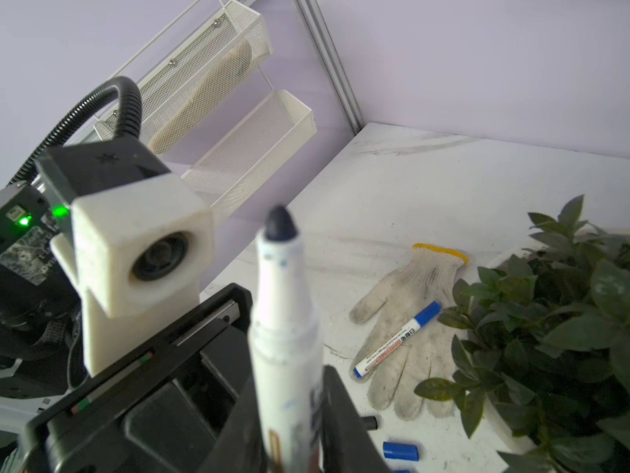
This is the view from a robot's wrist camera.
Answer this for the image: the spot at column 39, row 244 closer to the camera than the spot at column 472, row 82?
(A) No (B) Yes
B
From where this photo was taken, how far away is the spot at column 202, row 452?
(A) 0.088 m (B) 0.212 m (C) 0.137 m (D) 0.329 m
A
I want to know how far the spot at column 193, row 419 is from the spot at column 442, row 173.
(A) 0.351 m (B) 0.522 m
B
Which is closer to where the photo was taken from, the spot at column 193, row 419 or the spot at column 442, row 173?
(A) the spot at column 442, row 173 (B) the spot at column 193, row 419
B
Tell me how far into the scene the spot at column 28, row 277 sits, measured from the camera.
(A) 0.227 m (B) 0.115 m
B
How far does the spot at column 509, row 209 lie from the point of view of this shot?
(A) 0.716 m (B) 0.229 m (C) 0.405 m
C
